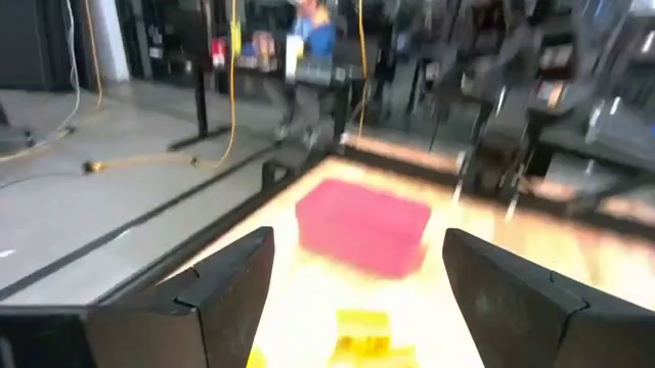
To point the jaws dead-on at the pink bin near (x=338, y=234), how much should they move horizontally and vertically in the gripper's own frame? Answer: Left: 0.001 m, down: 0.162 m.
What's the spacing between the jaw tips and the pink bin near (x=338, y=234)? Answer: 0.350 m.
